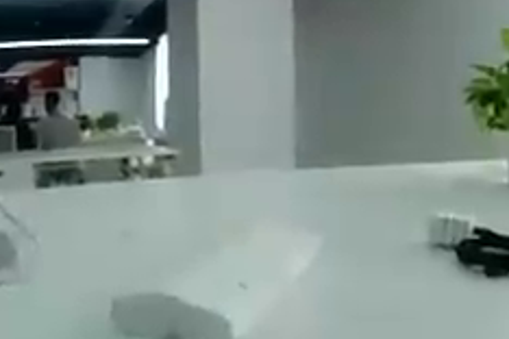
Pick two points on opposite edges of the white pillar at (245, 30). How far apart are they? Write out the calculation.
True size ~ 98.3 cm
Edge pixels: (169, 32), (293, 30)
Apparent size = sqrt((293 - 169)**2 + (32 - 30)**2) = 124 px
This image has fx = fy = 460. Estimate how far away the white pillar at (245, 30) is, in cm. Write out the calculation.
Distance from the camera = focal length * true size / apparent size = 460 * 98.3 / 124 = 364.7 cm
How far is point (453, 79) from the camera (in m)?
2.659
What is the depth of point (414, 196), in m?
0.785
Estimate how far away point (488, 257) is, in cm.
38.0
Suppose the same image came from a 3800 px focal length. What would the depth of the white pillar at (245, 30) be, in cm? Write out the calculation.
Distance from the camera = focal length * true size / apparent size = 3800 * 98.3 / 124 = 3012.4 cm
